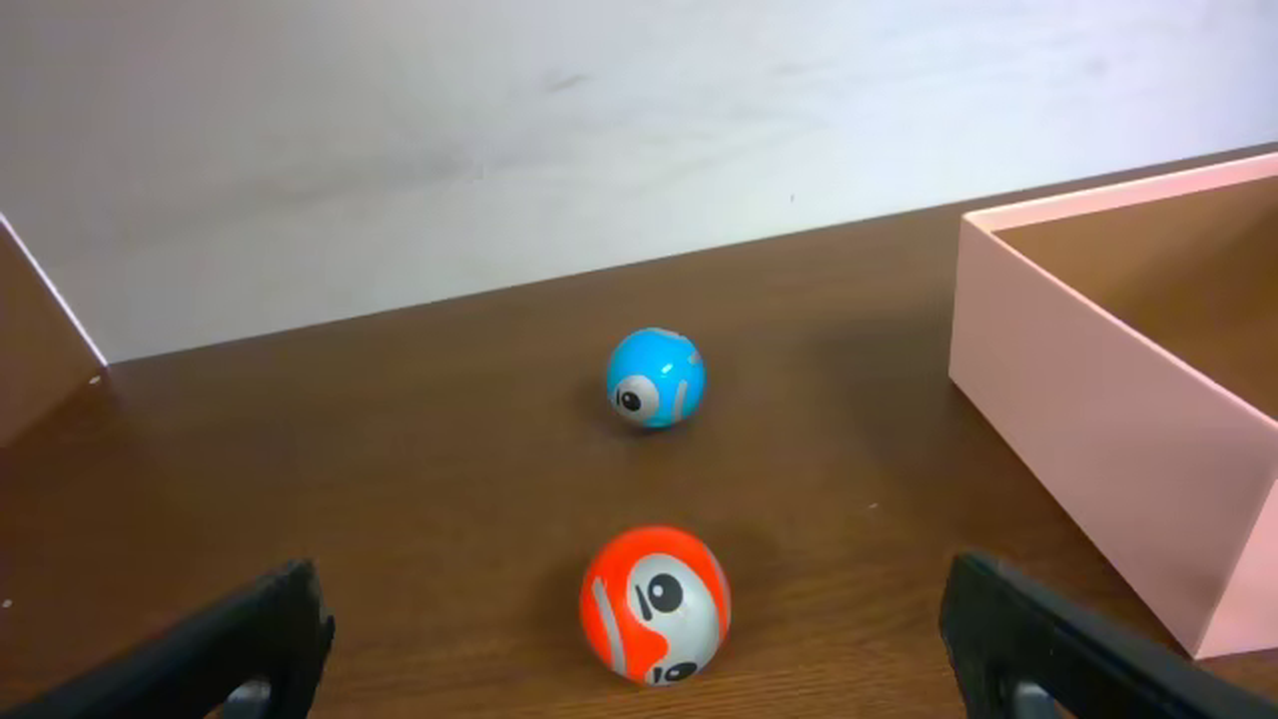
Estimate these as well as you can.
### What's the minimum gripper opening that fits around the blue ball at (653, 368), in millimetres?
58 millimetres

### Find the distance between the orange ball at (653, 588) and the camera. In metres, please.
0.229 metres

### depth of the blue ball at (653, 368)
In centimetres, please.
36.9 centimetres

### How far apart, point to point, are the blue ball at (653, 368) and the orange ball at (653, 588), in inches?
6.3 inches

